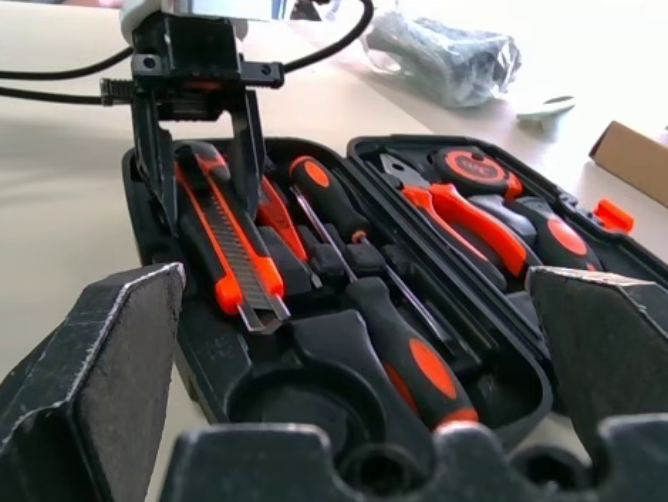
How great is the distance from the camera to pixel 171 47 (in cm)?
26.3

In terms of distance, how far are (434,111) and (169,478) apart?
62.0cm

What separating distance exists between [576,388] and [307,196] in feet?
0.870

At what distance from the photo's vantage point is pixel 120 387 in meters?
0.068

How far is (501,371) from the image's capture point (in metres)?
0.252

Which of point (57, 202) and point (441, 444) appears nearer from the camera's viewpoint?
point (441, 444)

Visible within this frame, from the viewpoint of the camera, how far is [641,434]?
0.051 m

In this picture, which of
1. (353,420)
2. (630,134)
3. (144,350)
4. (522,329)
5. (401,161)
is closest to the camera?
(144,350)

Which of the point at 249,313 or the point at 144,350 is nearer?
the point at 144,350

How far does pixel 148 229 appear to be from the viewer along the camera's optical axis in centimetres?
27.1

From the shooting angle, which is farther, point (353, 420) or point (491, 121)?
point (491, 121)

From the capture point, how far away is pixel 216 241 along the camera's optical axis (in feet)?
0.867

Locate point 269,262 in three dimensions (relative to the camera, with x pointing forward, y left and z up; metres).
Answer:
(0.261, 0.030, -0.005)

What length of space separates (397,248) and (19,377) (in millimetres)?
254

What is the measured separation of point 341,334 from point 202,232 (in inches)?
3.30

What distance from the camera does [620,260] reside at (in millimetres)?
352

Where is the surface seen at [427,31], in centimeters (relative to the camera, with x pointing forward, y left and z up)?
(61.4, -10.1, 23.7)

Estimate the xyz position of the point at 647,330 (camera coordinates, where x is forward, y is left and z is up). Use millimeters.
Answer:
(69, -38, -10)

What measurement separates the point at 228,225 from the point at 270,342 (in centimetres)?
6.9

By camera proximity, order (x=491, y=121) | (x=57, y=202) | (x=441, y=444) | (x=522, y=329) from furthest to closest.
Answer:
(x=491, y=121) > (x=57, y=202) > (x=522, y=329) > (x=441, y=444)

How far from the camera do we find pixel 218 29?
0.272 meters

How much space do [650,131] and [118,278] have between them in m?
0.567

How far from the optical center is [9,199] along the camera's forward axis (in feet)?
1.051
